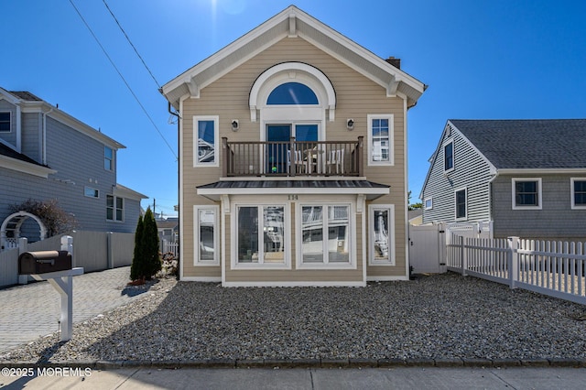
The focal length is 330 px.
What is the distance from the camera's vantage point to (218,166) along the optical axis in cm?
1005

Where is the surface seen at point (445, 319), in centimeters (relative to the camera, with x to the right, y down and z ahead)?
(270, 221, 578)

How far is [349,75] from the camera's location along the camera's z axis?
10188mm

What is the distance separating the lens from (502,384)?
3.66m

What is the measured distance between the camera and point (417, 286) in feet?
29.3

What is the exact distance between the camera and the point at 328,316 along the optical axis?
6.02 m

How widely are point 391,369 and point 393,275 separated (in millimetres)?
6126

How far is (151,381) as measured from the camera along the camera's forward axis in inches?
148

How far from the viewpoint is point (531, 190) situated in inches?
551

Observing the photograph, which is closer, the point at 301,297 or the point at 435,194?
the point at 301,297

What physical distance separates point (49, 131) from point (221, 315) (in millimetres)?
13080

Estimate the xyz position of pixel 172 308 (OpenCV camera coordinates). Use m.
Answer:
(-2.47, 2.34, 6.71)

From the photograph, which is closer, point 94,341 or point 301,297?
point 94,341

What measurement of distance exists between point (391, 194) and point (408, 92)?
3.16m

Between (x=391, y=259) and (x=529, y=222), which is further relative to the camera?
(x=529, y=222)

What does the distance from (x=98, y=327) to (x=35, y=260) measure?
5.98 ft

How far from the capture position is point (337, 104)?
33.2ft

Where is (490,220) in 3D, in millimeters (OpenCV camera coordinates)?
(8338, 1064, 13797)

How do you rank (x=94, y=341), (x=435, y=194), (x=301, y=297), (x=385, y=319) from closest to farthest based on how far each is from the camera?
(x=94, y=341)
(x=385, y=319)
(x=301, y=297)
(x=435, y=194)

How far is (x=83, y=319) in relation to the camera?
611 centimetres

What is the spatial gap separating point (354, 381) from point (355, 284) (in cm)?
518

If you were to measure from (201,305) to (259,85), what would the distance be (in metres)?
6.52

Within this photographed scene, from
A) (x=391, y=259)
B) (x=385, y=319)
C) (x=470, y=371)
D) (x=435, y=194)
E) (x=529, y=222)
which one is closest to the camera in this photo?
(x=470, y=371)
